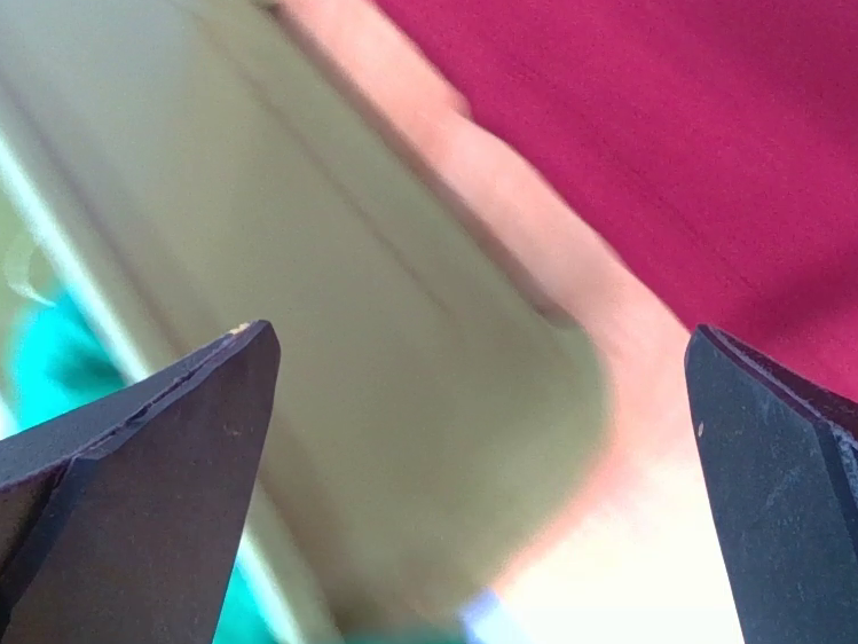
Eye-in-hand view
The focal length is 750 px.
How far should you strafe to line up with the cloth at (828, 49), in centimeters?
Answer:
It comes to 9.7 centimeters right.
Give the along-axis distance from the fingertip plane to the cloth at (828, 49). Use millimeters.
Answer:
98 millimeters forward.
